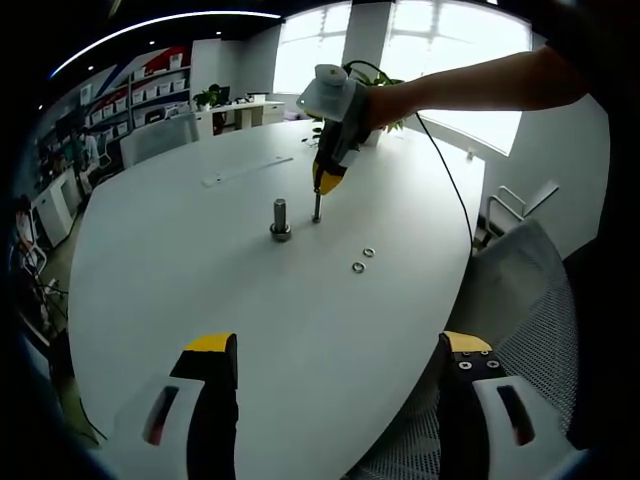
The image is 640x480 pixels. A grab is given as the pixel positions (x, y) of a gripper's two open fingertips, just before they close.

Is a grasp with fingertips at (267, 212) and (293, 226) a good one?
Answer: Yes

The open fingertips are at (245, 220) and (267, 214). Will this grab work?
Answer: No

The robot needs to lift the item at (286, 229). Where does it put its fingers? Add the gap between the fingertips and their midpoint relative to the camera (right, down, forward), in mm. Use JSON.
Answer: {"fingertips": [[268, 219], [291, 218]], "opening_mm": 36, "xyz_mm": [-79, -40, 318]}

